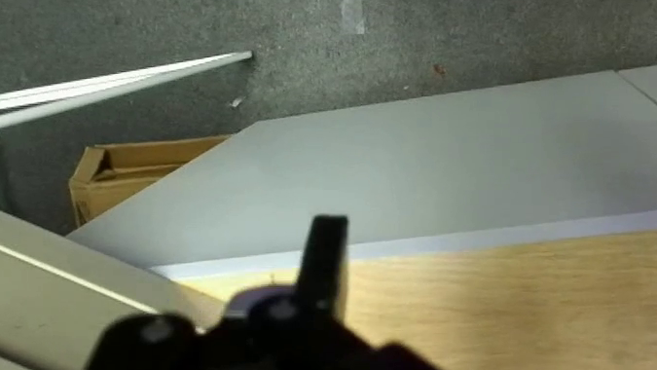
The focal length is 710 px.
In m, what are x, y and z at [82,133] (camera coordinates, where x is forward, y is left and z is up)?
(1.314, 0.435, 0.091)

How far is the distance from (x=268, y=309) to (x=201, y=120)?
1.157 m

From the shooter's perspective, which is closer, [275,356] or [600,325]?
[275,356]

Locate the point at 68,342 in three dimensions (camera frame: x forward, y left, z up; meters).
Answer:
(0.295, 0.103, -0.063)

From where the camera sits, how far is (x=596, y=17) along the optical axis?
1.041m

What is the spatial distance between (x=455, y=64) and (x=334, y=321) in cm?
103.8

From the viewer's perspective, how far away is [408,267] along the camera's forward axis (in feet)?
1.058

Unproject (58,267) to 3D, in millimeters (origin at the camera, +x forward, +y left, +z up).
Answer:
(342, 124, -38)

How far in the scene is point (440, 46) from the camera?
111.1 centimetres

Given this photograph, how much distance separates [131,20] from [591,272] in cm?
107.6

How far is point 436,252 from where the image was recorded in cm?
32.1

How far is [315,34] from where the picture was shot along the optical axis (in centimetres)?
115.9

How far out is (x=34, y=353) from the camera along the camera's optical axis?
0.949 ft

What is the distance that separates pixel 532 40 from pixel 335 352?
1.050m

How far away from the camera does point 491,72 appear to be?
1.100 m

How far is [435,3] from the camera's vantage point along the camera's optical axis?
1.098m

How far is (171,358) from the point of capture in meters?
0.104

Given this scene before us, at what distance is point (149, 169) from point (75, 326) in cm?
95.3

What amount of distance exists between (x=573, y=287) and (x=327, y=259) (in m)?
0.205

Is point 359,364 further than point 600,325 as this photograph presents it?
No
